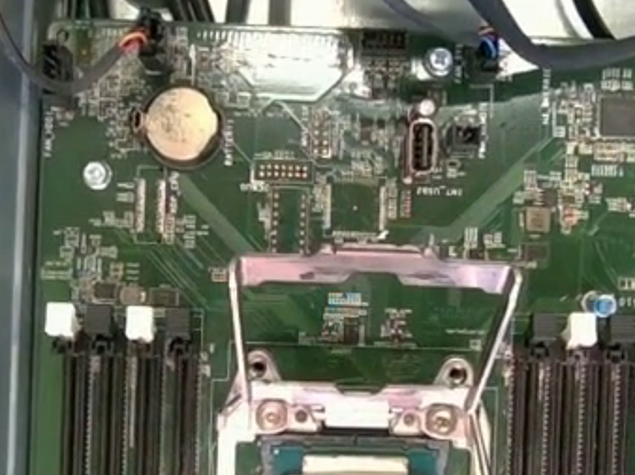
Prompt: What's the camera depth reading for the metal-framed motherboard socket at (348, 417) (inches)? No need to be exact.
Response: 8

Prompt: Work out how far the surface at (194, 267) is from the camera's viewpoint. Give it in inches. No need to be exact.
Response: 8

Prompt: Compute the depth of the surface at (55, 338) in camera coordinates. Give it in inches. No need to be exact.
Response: 8

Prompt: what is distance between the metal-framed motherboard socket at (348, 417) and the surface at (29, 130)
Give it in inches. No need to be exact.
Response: 5

